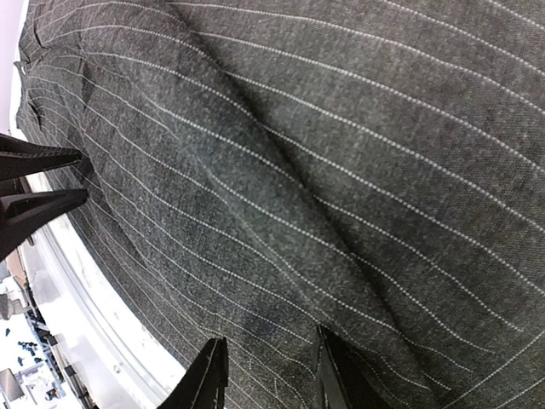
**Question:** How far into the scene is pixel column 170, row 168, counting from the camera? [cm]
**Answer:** Pixel column 170, row 168 sits about 11.1 cm away.

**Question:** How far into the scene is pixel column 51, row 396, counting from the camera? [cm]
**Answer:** Pixel column 51, row 396 sits about 210.6 cm away.

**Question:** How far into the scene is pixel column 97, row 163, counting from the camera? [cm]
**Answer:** Pixel column 97, row 163 sits about 14.3 cm away.

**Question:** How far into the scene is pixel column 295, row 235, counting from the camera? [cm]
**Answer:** Pixel column 295, row 235 sits about 8.4 cm away.

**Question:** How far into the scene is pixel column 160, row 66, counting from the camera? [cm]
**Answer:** Pixel column 160, row 66 sits about 8.7 cm away.

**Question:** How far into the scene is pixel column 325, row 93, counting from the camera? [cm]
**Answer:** Pixel column 325, row 93 sits about 7.8 cm away.

